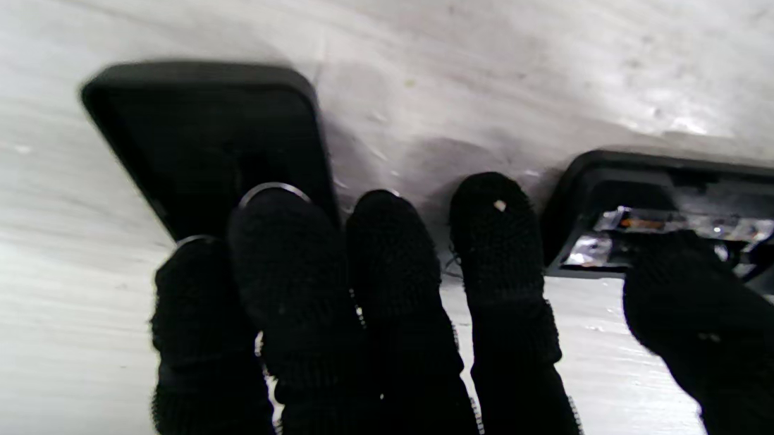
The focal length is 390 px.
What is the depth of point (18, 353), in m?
0.144
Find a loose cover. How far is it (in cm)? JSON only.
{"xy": [209, 132], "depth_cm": 6.3}
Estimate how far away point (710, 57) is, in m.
0.068
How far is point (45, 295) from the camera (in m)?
0.115
